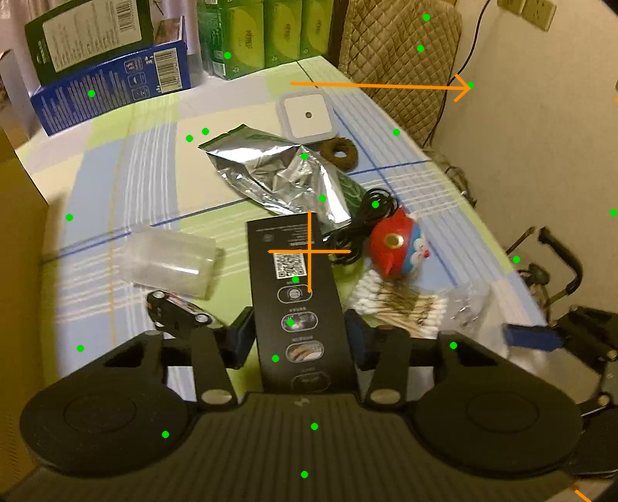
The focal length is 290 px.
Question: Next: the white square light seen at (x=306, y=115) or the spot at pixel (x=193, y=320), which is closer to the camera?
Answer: spot at pixel (x=193, y=320)

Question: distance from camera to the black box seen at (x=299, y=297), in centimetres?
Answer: 14.1

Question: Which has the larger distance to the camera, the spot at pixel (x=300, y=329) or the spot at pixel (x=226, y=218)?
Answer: spot at pixel (x=226, y=218)

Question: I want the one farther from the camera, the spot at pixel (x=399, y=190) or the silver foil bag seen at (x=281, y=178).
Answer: spot at pixel (x=399, y=190)

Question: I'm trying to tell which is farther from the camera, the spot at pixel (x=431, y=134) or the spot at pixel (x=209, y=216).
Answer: spot at pixel (x=431, y=134)

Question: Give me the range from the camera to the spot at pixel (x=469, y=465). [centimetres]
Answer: 3.4

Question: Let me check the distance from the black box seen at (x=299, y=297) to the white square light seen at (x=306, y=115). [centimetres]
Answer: 24.0

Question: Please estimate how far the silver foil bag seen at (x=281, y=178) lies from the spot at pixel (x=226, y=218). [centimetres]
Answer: 6.4

